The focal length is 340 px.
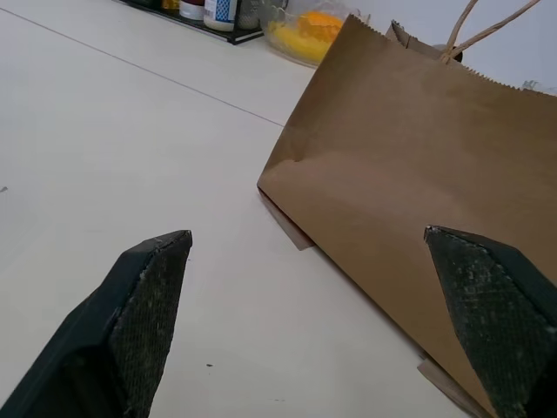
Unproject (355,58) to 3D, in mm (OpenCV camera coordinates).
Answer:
(49, -91, 206)

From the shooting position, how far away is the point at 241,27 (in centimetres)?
61.9

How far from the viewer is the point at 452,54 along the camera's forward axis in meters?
0.18

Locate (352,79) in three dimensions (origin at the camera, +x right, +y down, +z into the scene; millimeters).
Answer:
(48, -79, 208)

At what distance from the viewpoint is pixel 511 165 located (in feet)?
0.52

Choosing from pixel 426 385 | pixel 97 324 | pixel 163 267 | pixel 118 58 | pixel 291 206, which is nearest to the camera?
pixel 97 324

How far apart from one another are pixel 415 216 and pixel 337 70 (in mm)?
101

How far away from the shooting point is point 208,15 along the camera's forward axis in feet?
1.90

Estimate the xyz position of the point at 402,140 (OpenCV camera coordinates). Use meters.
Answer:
(0.072, -0.039, 0.192)

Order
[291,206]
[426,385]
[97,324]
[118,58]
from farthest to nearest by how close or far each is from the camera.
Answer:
[118,58], [291,206], [426,385], [97,324]

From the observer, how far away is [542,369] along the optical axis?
6.0 cm

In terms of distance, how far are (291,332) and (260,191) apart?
4.62 inches

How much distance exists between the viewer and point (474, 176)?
17.0 cm

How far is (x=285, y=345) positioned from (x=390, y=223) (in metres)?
0.09

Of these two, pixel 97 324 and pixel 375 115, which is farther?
pixel 375 115

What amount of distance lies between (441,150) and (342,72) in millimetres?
77

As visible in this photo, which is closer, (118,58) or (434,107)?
(434,107)

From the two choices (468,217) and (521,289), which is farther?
(468,217)

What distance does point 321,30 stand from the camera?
549 millimetres

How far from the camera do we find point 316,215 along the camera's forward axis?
222mm

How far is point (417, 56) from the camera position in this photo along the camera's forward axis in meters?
0.19

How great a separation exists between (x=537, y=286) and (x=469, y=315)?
1.9cm

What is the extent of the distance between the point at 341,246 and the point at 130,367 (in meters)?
0.16
